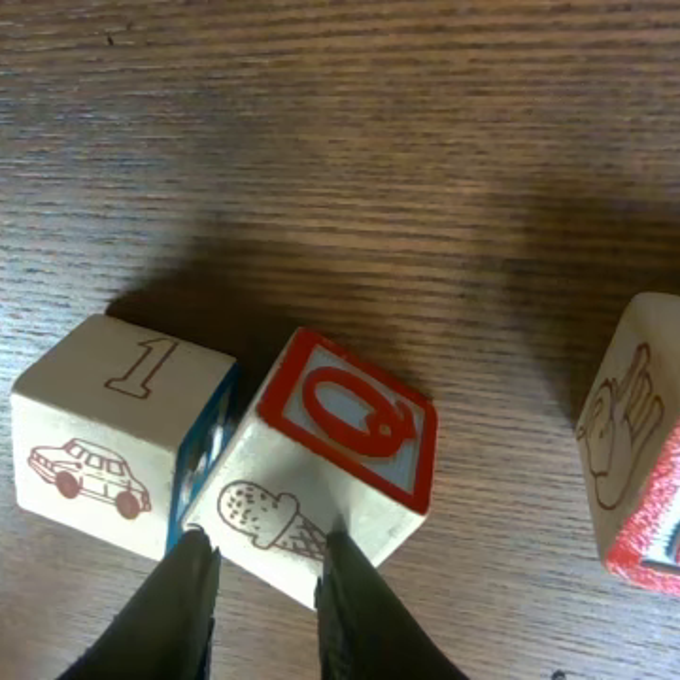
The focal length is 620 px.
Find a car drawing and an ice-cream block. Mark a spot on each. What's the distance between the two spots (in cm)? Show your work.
Car drawing: at (85, 469), depth ≈ 10.3 cm
Ice-cream block: at (325, 463), depth ≈ 8.8 cm
Difference in the image plane ≈ 3.9 cm
Depth difference = 10.3 - 8.8 = 1.5 cm
Total distance = sqrt(difference in the image plane^2 + depth difference^2) = sqrt(3.9^2 + 1.5^2) = 4.2 cm
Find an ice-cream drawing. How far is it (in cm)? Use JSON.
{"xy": [261, 512], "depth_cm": 9.5}
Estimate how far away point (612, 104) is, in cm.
8.3
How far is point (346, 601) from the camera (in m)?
0.071
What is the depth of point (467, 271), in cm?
9.9
